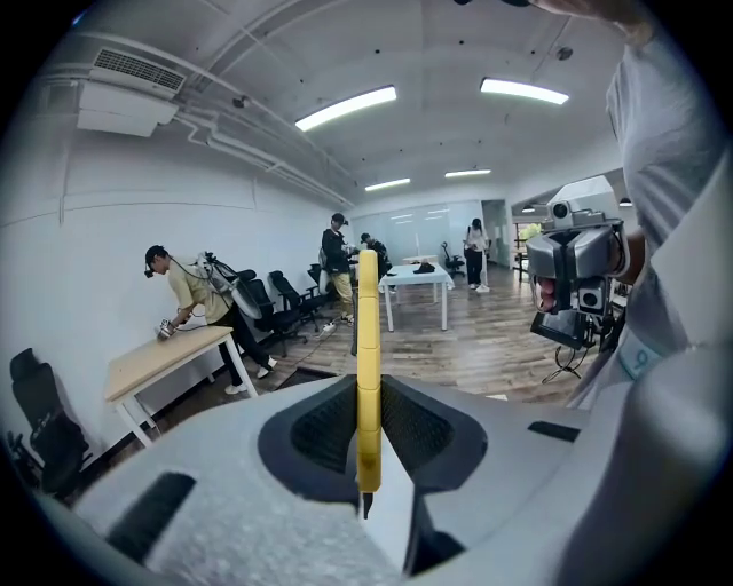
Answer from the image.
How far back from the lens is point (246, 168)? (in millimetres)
2154
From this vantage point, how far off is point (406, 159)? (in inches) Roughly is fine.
170
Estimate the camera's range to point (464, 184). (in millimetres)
4686
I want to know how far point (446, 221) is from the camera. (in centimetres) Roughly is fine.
519
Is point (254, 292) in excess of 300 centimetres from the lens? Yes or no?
no
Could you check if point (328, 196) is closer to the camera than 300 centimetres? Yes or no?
no
